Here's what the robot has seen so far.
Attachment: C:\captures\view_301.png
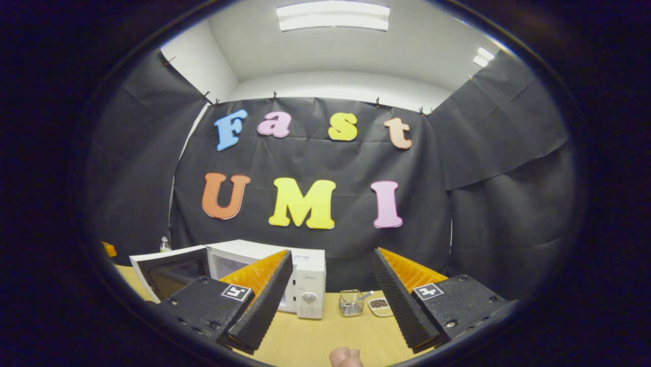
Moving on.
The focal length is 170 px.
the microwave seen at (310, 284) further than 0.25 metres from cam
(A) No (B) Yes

B

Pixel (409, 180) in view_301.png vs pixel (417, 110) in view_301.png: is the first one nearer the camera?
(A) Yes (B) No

A

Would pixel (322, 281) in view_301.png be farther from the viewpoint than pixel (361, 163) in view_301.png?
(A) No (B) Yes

A

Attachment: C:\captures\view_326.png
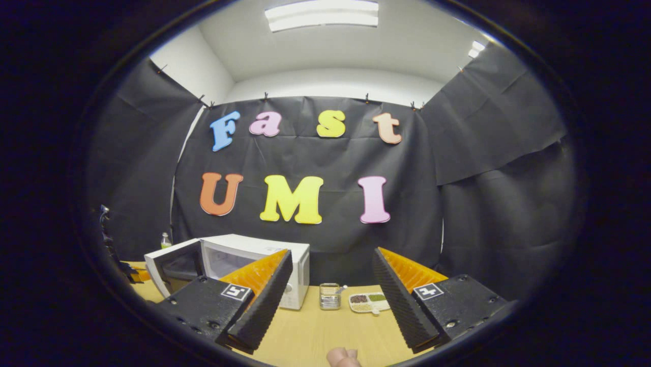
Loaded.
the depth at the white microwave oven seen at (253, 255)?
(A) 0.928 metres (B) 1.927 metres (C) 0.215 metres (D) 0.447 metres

D

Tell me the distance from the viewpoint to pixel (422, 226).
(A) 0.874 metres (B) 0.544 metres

A

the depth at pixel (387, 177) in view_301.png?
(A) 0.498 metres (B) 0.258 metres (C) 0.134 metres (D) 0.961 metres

D

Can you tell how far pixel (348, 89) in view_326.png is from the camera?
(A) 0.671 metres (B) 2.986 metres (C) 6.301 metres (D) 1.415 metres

D

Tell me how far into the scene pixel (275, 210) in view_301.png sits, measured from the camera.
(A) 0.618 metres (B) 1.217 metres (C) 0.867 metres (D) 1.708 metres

C

